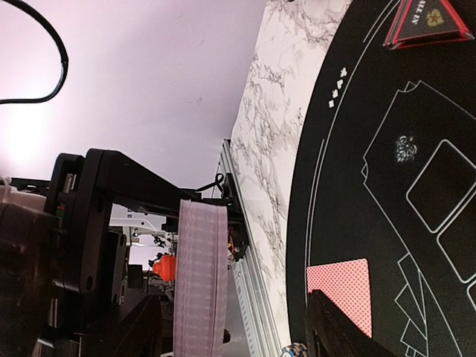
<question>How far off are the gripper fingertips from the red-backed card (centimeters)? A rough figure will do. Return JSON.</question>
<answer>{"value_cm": 13}</answer>
